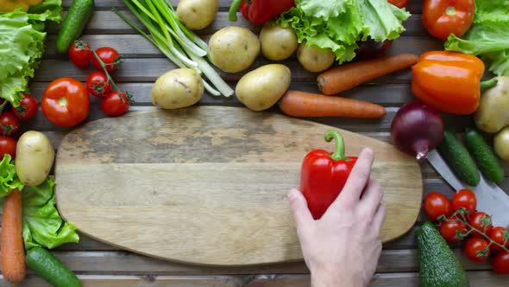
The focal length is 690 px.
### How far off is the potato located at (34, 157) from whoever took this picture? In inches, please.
38.6 inches

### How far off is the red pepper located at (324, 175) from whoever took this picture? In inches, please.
36.4 inches

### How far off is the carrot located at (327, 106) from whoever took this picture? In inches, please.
39.5 inches

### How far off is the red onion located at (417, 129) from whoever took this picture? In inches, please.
38.0 inches

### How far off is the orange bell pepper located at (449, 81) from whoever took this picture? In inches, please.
37.6 inches

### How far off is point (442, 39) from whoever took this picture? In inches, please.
39.9 inches

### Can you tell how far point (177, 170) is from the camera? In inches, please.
39.8 inches

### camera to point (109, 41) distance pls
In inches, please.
40.8 inches

